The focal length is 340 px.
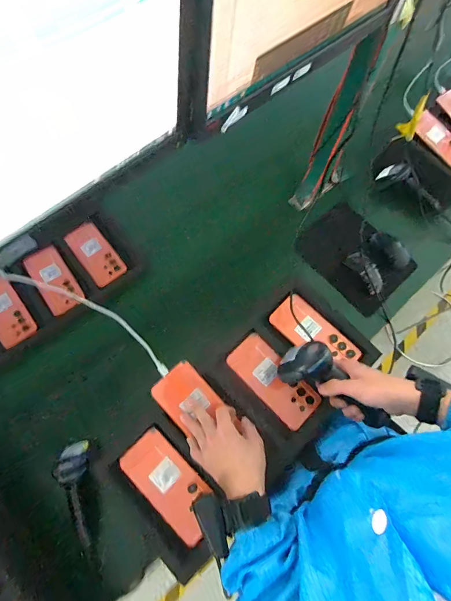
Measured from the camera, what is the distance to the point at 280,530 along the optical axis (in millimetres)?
407

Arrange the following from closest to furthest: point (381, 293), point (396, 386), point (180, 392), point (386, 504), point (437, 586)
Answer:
point (437, 586) → point (386, 504) → point (396, 386) → point (180, 392) → point (381, 293)

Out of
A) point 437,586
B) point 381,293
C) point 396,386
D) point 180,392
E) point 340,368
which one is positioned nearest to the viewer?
point 437,586

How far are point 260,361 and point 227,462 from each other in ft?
0.65

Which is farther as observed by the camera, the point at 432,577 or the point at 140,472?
the point at 140,472

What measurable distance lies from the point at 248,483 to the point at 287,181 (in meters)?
0.70

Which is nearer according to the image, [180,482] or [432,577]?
[432,577]

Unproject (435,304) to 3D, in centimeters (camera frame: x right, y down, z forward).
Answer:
(96.3, 2.0, 155.5)

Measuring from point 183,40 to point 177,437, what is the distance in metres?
0.53

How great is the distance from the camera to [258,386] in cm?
60.7

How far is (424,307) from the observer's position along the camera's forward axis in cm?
155.7

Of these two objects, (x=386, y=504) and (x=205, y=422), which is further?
(x=205, y=422)

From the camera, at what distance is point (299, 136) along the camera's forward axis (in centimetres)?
81.6

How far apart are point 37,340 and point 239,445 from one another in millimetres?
549

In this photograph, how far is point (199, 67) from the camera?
317mm

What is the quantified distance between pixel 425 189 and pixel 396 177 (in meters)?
0.08

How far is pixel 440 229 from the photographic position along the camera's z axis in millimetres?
915

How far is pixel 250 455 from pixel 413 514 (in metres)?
0.21

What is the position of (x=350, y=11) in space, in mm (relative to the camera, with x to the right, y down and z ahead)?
(164, -380, 445)

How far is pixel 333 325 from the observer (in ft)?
2.14

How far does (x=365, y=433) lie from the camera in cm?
55.8

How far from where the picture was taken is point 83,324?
830 millimetres

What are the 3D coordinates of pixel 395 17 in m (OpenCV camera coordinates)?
(0.261, -0.433, 0.519)
